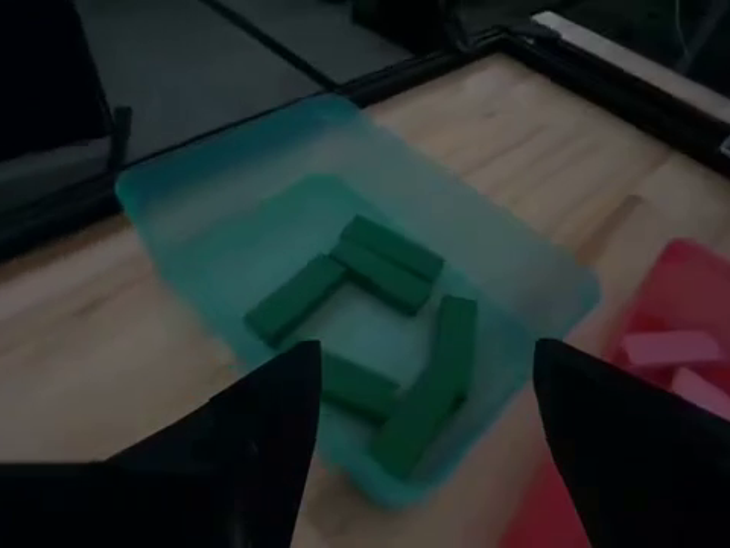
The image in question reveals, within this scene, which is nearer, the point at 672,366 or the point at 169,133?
the point at 672,366

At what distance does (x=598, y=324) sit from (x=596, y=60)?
415mm

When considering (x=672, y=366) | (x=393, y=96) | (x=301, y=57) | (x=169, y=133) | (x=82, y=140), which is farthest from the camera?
(x=301, y=57)

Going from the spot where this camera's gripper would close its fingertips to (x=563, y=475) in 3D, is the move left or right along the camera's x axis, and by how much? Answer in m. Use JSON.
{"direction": "right", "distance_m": 0.023}

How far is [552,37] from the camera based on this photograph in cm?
63.7

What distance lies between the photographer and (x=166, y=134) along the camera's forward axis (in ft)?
5.887

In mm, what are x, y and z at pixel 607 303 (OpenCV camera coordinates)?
(192, 23, 380)

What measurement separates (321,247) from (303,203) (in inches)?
1.94

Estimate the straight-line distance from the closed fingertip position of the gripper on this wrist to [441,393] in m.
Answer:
0.194

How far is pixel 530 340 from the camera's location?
0.347 m

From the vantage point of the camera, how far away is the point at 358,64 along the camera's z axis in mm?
2269

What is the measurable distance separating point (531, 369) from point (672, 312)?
4.95 inches

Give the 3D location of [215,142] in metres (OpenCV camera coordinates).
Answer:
(-0.103, -0.090, 0.343)

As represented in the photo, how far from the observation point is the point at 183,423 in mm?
68

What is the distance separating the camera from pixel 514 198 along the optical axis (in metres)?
0.447

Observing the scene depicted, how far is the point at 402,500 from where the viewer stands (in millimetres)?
269

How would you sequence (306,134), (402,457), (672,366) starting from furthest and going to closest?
(306,134), (672,366), (402,457)

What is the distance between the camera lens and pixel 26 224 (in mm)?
341

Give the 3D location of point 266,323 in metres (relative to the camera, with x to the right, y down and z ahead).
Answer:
(-0.062, 0.032, 0.318)

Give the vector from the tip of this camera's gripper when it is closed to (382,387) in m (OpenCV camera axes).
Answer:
(-0.003, 0.048, 0.188)

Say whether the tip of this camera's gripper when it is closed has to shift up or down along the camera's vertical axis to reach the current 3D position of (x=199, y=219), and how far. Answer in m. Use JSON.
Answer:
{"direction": "up", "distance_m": 0.060}

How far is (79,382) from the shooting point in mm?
292

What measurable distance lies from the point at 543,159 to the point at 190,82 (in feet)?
6.159

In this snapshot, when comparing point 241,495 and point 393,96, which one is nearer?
point 241,495

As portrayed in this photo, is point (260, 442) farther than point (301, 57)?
No

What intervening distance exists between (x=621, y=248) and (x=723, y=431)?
40.3cm

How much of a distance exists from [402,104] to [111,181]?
29.8 cm
